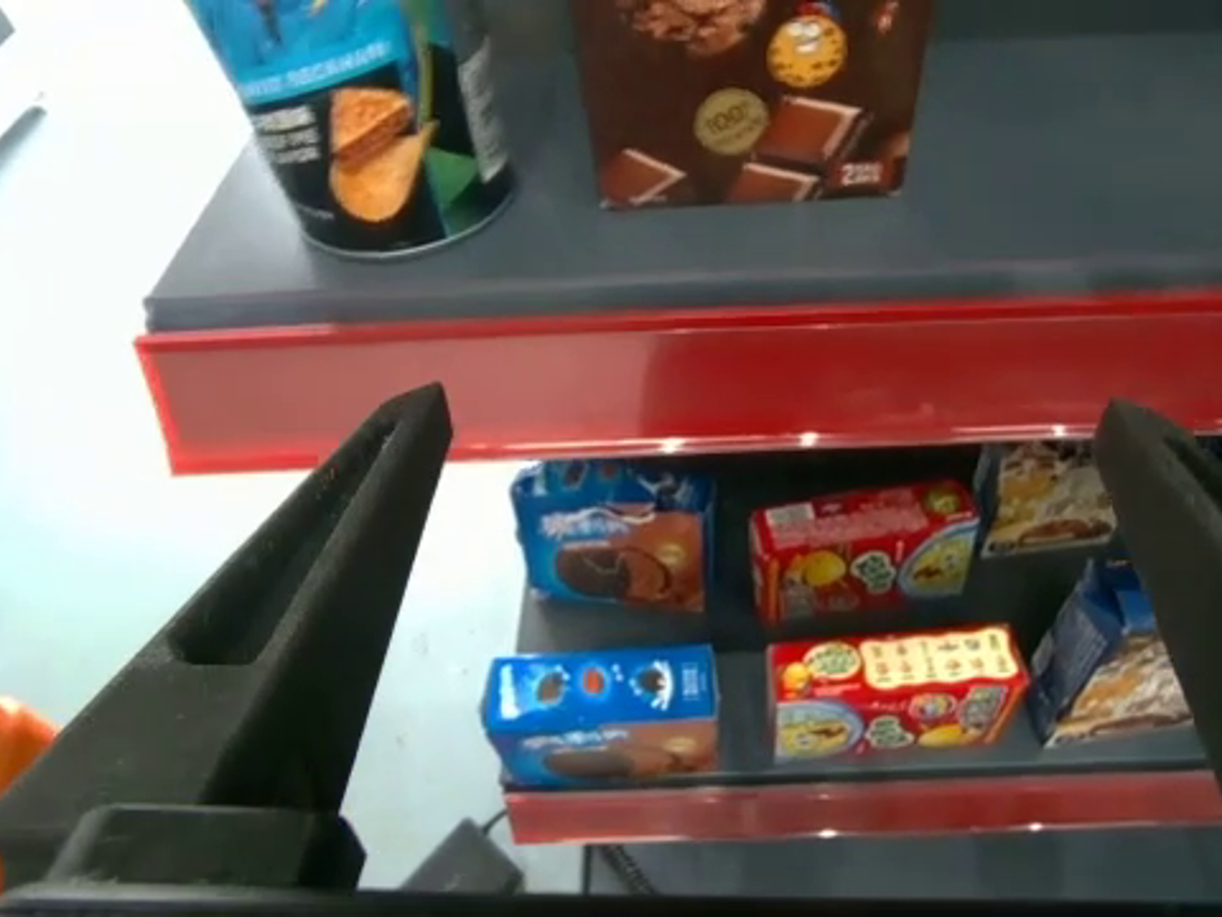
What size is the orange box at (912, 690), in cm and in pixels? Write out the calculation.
Actual size ≈ 15.3 cm
Edge pixels: (776, 703), (1027, 680)
Size in pixels = sqrt((1027 - 776)^2 + (703 - 680)^2) = 252 px
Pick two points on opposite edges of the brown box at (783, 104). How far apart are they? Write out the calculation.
Actual size ≈ 8.8 cm
Edge pixels: (586, 104), (915, 104)
Size in pixels = 915 - 586 = 329 px
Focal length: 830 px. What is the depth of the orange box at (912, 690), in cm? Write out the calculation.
Depth = focal length * actual size / size in pixels = 830 * 15.3 / 252 = 50.4 cm
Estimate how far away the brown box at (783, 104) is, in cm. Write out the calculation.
Depth = focal length * actual size / size in pixels = 830 * 8.8 / 329 = 22.2 cm
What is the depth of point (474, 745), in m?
1.112
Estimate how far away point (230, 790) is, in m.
0.070
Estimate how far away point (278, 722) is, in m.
0.078
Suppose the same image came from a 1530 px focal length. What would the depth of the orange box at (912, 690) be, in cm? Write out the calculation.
Depth = focal length * actual size / size in pixels = 1530 * 15.3 / 252 = 92.9 cm
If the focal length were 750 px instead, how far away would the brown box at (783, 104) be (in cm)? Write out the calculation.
Depth = focal length * actual size / size in pixels = 750 * 8.8 / 329 = 20.1 cm
